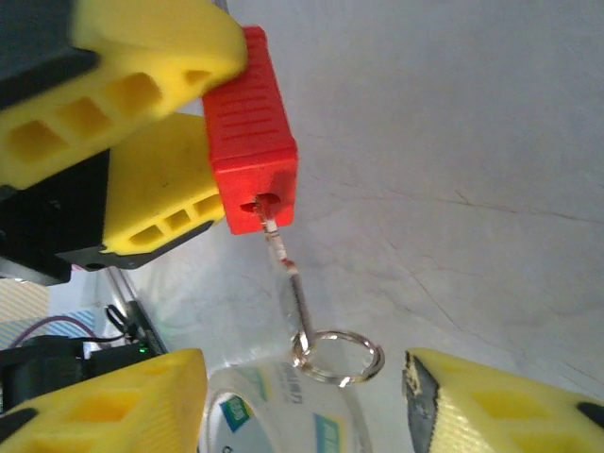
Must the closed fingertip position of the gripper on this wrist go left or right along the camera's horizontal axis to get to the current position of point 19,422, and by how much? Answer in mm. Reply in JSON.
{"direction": "left", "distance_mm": 47}

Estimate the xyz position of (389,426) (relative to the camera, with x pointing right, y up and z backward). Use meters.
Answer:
(0.044, -0.096, -0.178)

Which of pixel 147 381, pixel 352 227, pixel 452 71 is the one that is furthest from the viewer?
pixel 352 227

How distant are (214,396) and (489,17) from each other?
0.229 metres

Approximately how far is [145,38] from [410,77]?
127 millimetres

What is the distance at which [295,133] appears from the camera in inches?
9.01

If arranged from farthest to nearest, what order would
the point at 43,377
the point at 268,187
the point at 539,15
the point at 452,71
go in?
the point at 43,377, the point at 452,71, the point at 539,15, the point at 268,187

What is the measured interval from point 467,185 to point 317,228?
0.090 m

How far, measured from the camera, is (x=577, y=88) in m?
0.118

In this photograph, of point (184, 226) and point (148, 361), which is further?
point (184, 226)

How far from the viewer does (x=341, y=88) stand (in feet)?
0.653

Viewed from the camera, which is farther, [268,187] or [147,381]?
[268,187]

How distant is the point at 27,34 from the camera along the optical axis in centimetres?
6.6

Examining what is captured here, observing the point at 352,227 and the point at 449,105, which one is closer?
the point at 449,105

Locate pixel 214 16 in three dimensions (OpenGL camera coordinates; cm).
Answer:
(-2.0, 5.1, -8.8)

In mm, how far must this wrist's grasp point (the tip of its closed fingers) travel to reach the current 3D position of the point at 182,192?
66

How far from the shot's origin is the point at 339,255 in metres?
0.202

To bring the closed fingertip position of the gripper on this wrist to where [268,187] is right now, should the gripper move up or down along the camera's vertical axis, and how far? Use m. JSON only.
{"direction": "up", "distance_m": 0.045}

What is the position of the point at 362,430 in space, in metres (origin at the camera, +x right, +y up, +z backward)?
(0.033, -0.103, -0.188)

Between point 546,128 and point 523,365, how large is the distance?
8.4 cm

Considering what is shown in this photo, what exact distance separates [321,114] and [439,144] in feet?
0.256

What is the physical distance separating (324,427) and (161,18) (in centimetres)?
17.9

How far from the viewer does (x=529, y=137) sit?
5.08 inches

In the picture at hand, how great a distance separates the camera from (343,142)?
198 mm

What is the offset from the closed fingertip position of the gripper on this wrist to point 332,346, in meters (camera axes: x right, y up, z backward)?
(0.018, -0.031, -0.114)

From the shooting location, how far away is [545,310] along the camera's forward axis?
0.126m

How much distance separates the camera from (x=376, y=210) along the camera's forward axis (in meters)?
0.182
